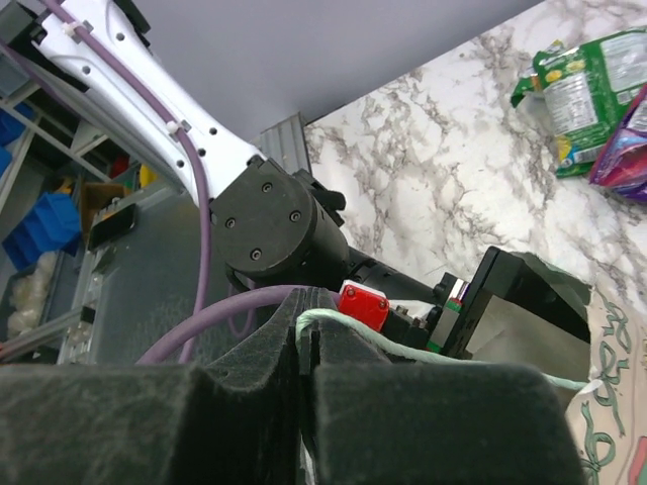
In terms of distance to the camera, which is greater: the point at (110,469) or the point at (630,41)?
Answer:
The point at (630,41).
what's the real distance the point at (464,414) to the point at (630,41)
Answer:
Around 0.561 metres.
Depth estimate for the point at (175,240), please.
Answer:
Around 0.778 metres.
Am I right that the point at (451,300) is closer to the camera than the point at (464,414), or not?
Answer:
Nope.
Distance from camera to the point at (565,126): does it exceed 0.19 metres?
Answer:
Yep.
